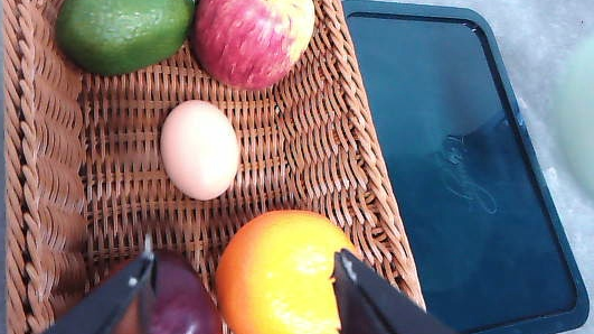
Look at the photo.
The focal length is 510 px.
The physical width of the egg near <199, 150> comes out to 4.4 cm.
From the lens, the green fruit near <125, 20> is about 27.4 cm away.
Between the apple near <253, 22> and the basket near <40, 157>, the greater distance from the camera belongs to the apple.
